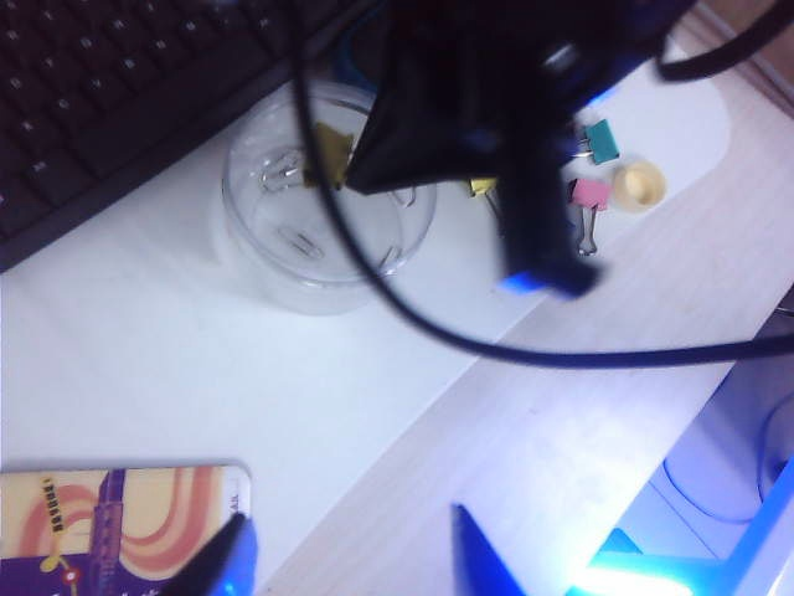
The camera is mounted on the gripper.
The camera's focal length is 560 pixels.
### In this picture, the pink clip is left of the gripper or right?
right

### Please tell me the depth of the pink clip as seen from the camera. (in millimetres) Roughly is fine. Number only.
369

